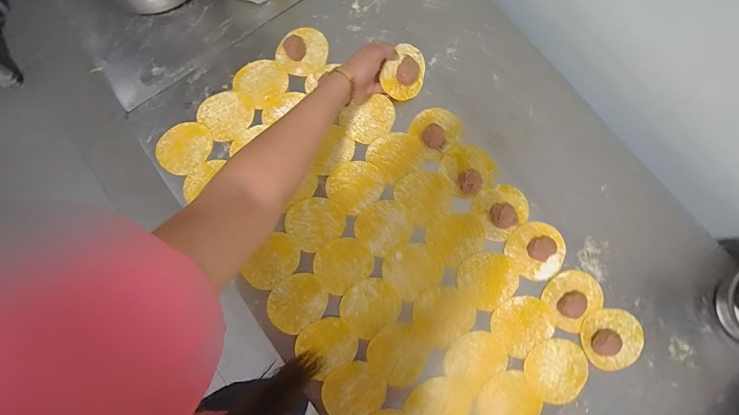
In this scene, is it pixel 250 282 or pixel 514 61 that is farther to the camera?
pixel 514 61

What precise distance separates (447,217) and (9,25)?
5.996ft

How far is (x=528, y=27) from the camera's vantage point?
73.0 cm

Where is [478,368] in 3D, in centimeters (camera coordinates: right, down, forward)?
(15.0, 22.2, 50.0)

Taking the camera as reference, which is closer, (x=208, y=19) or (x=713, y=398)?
(x=713, y=398)

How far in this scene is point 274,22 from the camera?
0.603 metres

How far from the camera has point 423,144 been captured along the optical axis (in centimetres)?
56.1

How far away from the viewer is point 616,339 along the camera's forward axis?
490 mm

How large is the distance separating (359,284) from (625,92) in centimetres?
65.1

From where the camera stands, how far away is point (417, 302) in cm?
51.8

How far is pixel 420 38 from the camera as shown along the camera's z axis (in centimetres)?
60.1

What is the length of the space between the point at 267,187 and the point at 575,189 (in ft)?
1.506

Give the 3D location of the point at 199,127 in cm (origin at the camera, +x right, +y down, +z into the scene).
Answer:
(-26.8, -12.6, 56.9)

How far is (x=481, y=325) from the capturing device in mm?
511

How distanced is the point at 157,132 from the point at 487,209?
0.525 metres

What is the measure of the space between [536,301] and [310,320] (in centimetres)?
32.3

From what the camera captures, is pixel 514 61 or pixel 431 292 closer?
pixel 431 292

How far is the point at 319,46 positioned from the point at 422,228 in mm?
340

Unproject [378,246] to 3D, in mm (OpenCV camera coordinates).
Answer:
(13, 57, 536)

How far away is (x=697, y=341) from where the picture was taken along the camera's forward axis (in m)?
0.505

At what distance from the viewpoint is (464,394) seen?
1.622ft
